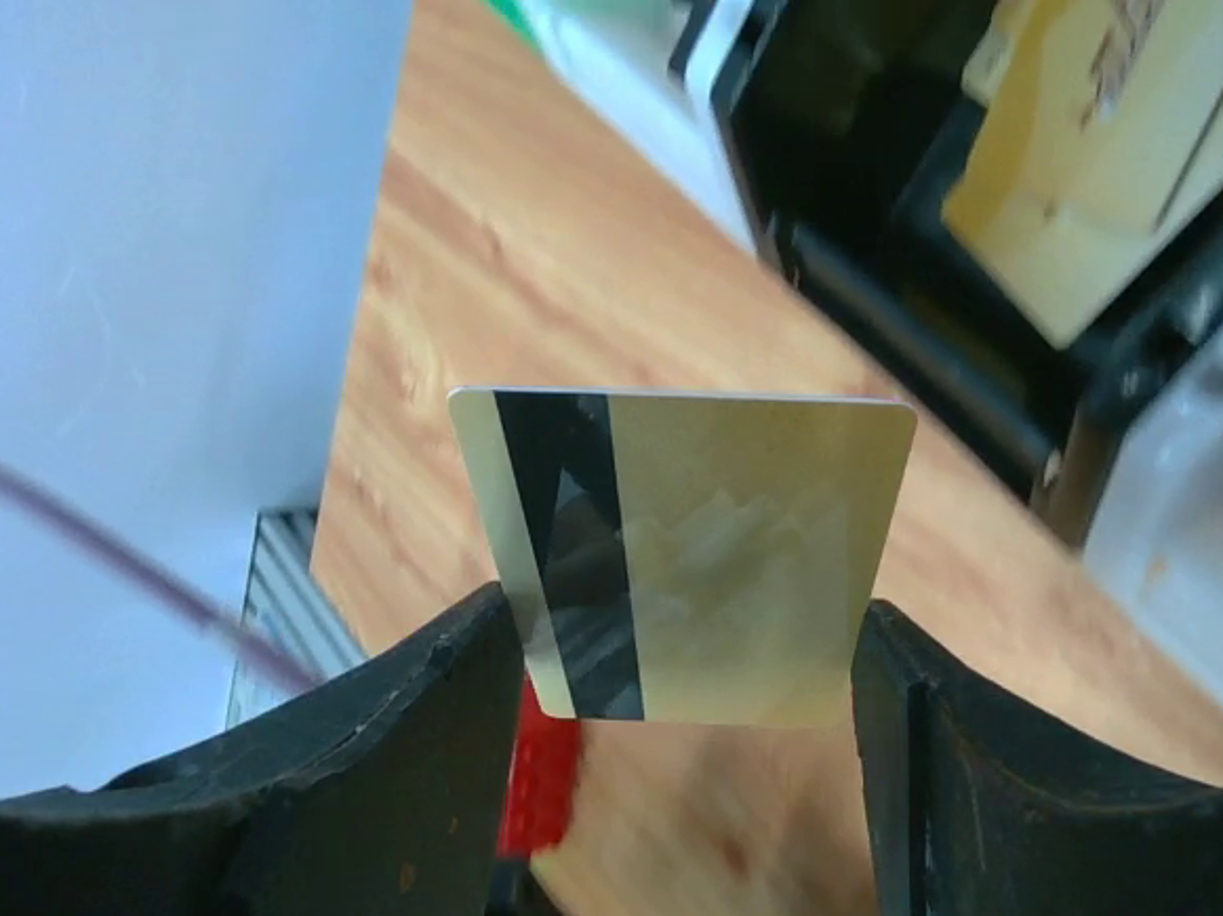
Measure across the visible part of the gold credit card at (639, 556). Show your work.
True span ~ 5.3 cm
Edges: (492, 551), (877, 565)
Span in the image = sqrt((877 - 492)**2 + (565 - 551)**2) = 385 px
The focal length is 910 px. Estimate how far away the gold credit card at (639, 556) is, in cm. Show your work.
Distance = focal length * true span / span in the image = 910 * 5.3 / 385 = 12.5 cm
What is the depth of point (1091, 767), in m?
0.08
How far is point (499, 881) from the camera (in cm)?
25.8
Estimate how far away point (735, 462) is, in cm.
11.1
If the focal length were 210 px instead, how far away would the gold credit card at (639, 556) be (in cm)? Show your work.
Distance = focal length * true span / span in the image = 210 * 5.3 / 385 = 2.9 cm
